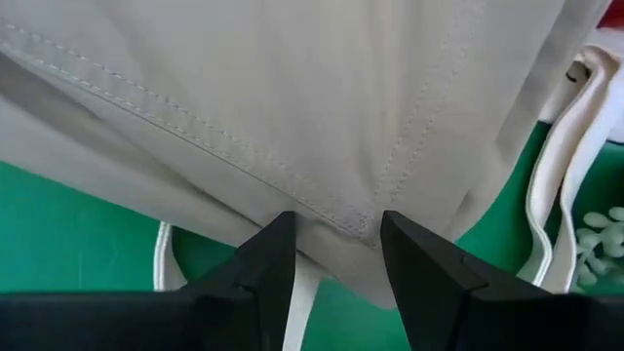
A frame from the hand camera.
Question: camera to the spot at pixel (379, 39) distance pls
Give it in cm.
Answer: 12.5 cm

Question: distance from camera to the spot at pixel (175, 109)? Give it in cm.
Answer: 10.7 cm

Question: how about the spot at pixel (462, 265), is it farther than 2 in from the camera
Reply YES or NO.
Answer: YES

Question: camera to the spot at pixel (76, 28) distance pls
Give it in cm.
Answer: 10.2 cm

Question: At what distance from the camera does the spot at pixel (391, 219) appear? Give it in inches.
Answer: 3.8 in

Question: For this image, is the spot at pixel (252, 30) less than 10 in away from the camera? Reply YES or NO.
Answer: YES

